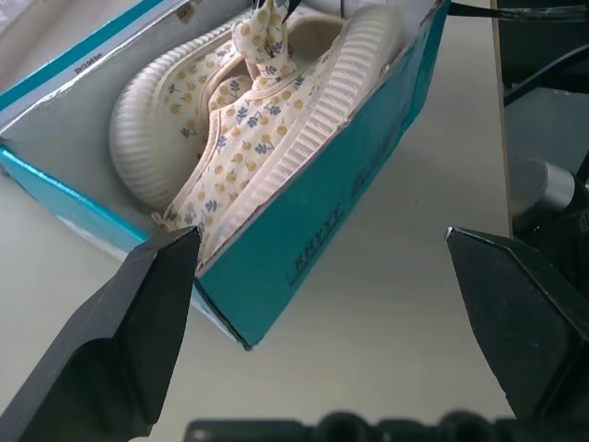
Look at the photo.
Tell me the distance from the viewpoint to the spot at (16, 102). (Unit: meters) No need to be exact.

0.18

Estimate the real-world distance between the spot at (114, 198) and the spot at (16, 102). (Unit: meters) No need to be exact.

0.07

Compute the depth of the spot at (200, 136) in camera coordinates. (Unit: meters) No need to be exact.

0.22

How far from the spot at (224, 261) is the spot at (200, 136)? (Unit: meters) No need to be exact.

0.13

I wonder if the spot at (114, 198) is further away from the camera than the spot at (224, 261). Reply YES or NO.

YES.

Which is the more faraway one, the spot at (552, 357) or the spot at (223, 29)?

spot at (223, 29)

